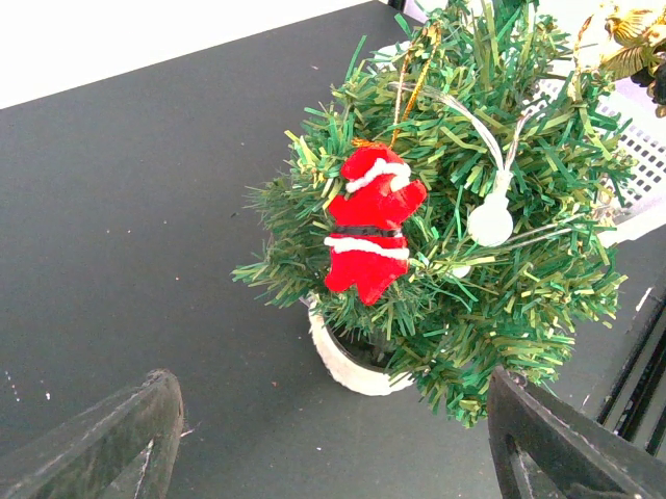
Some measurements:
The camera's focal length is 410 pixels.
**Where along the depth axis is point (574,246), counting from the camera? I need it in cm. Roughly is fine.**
16 cm

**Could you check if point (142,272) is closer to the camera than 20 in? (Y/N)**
Y

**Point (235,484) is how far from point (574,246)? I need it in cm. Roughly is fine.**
27 cm

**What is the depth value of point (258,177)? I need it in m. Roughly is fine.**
0.49 m

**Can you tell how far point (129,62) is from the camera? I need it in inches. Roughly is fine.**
23 in

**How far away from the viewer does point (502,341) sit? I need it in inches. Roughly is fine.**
7 in

